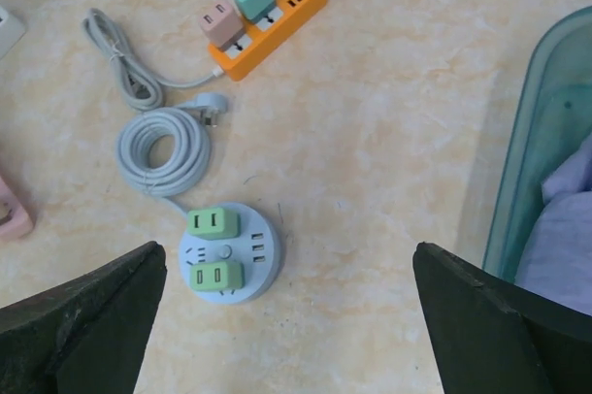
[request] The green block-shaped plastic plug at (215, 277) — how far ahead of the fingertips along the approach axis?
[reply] About 4.3 inches, forward only.
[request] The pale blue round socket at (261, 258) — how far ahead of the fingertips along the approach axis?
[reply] About 5.8 inches, forward only.
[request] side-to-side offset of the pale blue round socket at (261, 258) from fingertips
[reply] 1.5 inches left, roughly.
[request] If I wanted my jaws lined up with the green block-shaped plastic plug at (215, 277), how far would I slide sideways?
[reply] 3.1 inches left, more or less.
